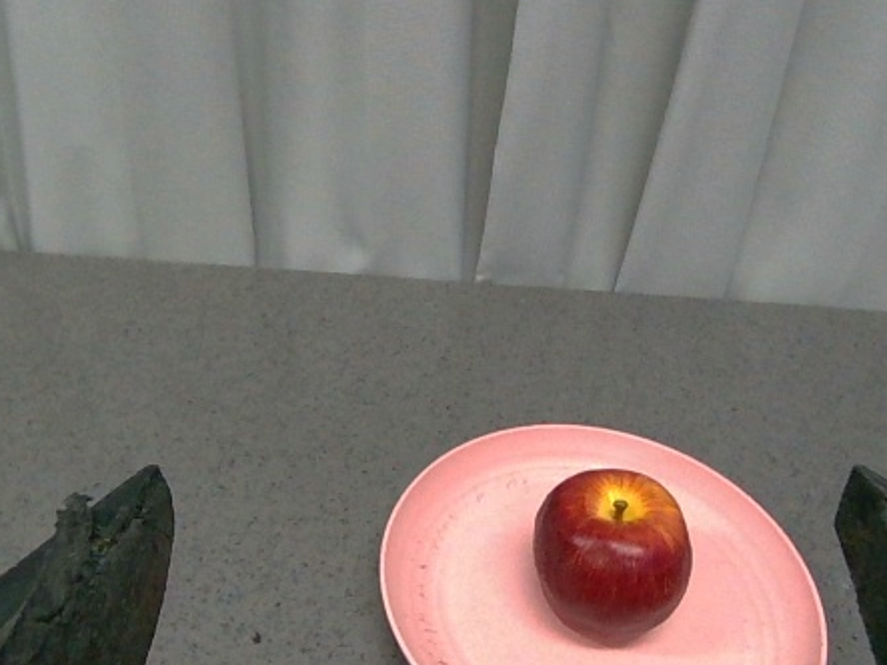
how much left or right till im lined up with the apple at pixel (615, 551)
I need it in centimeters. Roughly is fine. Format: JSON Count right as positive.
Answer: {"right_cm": 8}
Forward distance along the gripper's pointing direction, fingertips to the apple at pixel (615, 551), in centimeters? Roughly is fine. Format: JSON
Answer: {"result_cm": 19}
